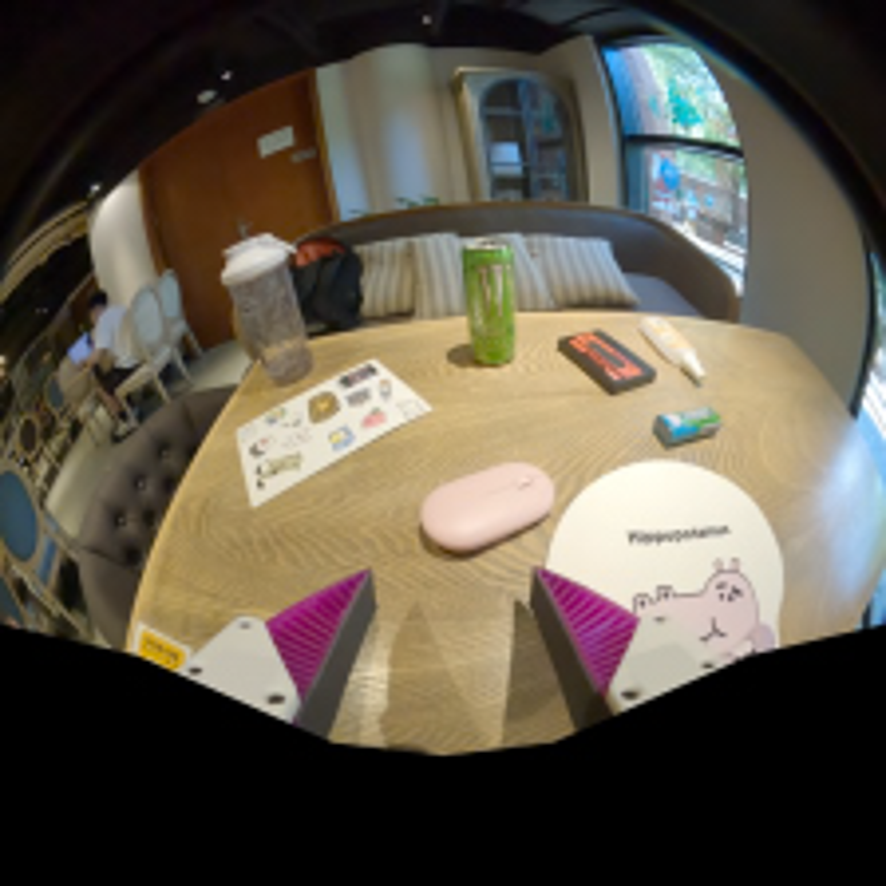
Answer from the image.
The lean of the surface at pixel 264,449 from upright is 89°.
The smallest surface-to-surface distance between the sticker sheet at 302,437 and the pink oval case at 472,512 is 11.5 cm.
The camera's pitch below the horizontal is 44°.
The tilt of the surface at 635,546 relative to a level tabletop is 1°.
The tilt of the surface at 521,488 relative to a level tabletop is 5°.
